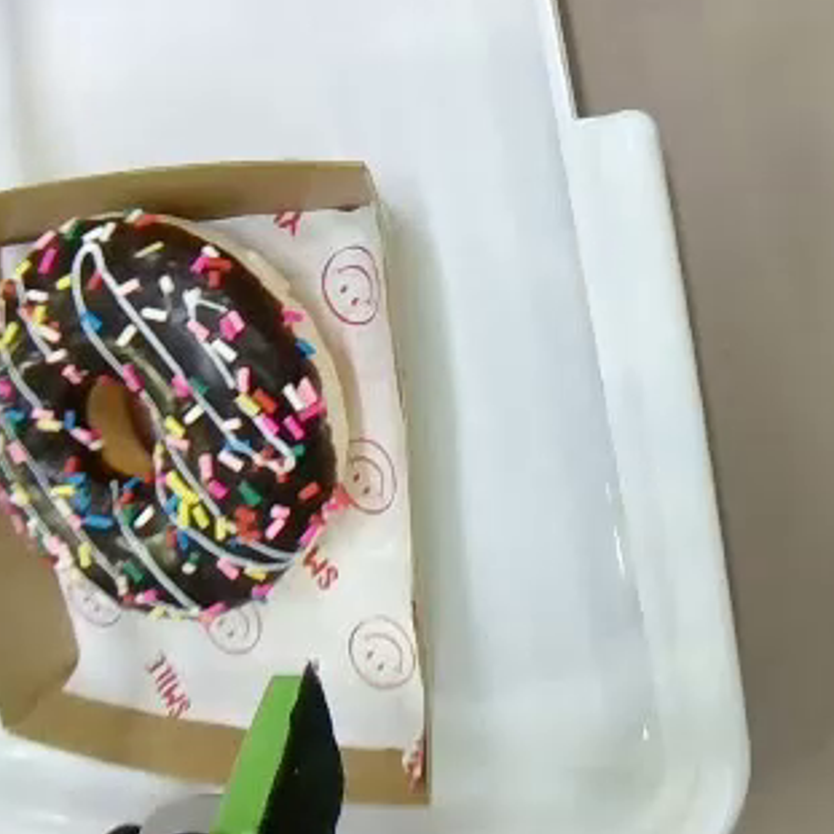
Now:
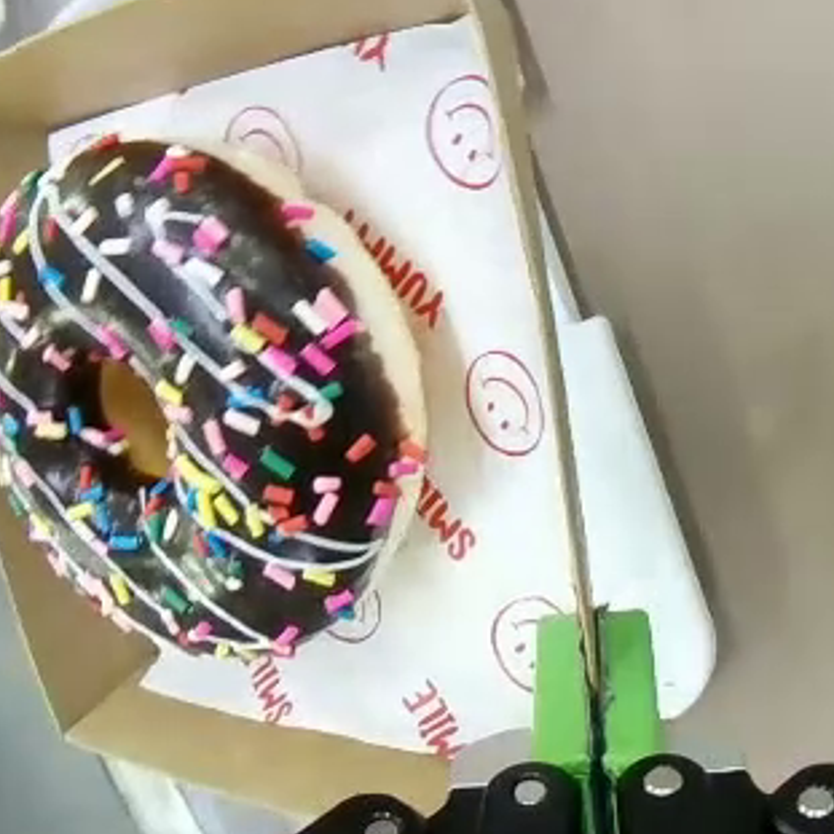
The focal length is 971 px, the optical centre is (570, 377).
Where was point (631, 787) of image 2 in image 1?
on the gripper
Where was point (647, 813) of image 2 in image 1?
on the gripper
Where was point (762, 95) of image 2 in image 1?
out of view
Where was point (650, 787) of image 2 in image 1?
on the gripper
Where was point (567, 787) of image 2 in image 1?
on the gripper
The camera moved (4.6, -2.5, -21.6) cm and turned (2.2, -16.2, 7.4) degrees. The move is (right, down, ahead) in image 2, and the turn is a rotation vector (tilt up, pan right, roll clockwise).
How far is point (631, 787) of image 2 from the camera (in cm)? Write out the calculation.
Match in image 1: it moves with the camera, so can't triangulate
Depth ~ 10.4 cm
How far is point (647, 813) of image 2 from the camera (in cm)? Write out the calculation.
Match in image 1: it moves with the camera, so can't triangulate
Depth ~ 9.8 cm
